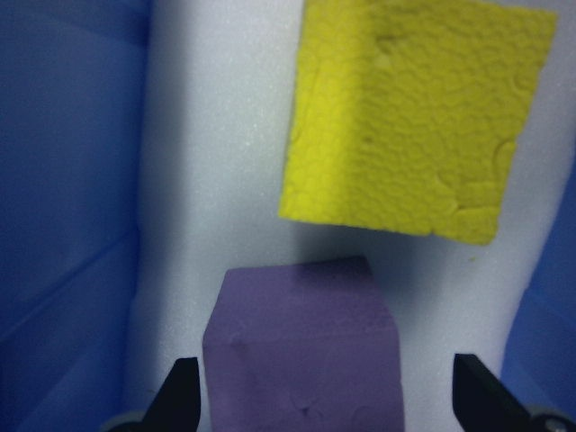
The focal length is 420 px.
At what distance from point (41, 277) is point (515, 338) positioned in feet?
0.602

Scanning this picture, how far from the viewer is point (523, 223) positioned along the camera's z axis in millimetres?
172

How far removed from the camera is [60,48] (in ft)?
0.351

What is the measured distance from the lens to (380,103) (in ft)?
0.333

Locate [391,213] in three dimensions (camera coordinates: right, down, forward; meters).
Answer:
(0.026, -0.001, 0.108)

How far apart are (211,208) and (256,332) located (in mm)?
61

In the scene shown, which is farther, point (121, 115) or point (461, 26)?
point (121, 115)

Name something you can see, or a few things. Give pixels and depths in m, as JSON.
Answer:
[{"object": "purple foam block", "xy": [301, 351], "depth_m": 0.126}]

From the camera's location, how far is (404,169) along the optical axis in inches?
4.14

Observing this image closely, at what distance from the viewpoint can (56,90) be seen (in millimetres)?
108

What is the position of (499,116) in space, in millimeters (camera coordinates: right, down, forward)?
(51, -25, 102)

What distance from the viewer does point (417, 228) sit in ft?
0.356

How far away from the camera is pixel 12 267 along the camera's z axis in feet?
0.331

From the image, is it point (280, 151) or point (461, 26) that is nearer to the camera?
point (461, 26)

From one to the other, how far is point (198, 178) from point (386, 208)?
87 millimetres

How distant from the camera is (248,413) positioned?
13.0 centimetres

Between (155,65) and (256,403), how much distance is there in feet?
0.411

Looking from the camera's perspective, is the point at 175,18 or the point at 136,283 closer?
the point at 175,18
